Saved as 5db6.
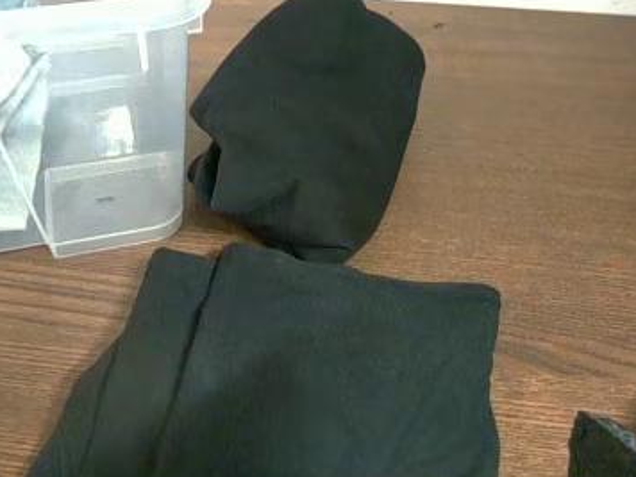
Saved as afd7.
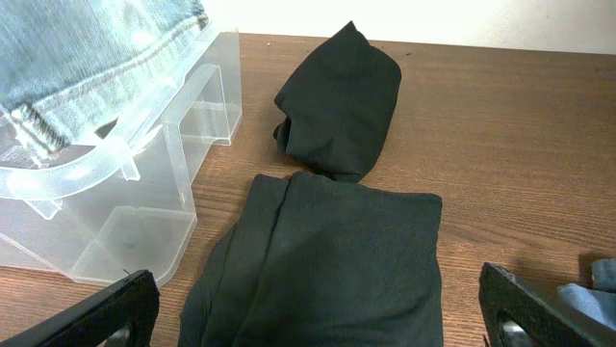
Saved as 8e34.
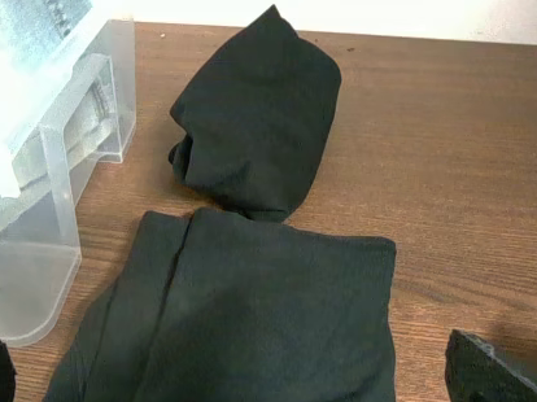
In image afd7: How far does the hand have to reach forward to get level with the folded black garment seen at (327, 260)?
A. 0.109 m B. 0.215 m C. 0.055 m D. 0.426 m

A

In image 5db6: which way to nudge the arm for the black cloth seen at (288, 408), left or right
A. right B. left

A

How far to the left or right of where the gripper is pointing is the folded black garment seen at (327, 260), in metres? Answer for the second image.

Right by 0.016 m.

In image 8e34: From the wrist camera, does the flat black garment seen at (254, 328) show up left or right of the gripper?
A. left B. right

B

